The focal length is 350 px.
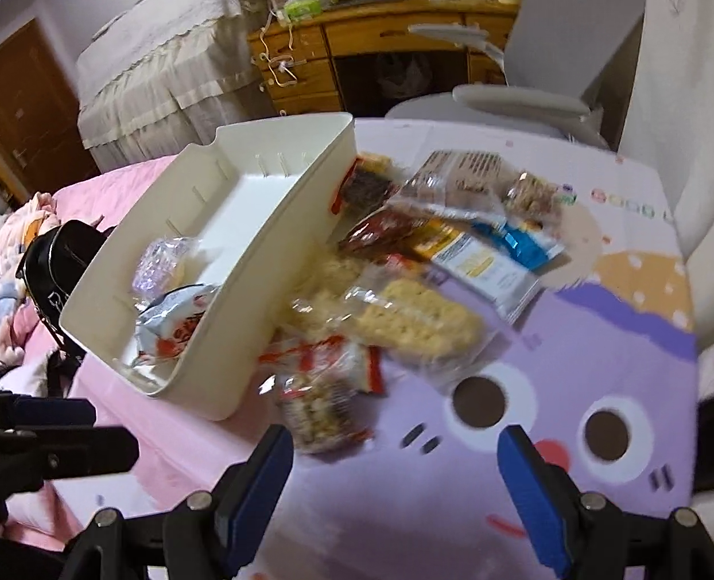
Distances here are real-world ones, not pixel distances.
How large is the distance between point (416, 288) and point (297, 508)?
0.183 m

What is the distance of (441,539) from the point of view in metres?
0.178

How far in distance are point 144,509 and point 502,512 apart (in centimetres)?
30.5

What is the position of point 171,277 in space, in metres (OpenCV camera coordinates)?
(-0.207, -0.019, 0.355)

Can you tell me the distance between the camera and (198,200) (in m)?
0.447

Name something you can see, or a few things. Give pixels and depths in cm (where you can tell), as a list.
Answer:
- clear purple-printed packet (162, 265)
- white plastic bin (256, 298): 26.1 cm
- wooden desk (370, 51): 104.4 cm
- grey office chair (542, 85): 62.9 cm
- nut packet (319, 412): 21.7 cm

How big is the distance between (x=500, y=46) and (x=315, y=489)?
1186 millimetres

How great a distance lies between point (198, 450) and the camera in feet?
0.838

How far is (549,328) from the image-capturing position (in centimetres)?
24.4

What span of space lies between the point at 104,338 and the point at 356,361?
1.055 feet

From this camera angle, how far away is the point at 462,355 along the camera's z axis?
0.233 m

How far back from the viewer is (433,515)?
18.9 cm

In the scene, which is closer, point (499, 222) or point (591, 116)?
point (499, 222)

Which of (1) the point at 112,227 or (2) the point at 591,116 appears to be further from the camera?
(1) the point at 112,227

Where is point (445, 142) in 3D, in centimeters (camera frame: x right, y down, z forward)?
(10.8, -19.3, 41.6)

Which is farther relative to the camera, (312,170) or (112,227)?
(112,227)

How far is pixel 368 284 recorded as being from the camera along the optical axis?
264 mm

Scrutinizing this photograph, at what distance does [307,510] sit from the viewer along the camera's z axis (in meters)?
0.210
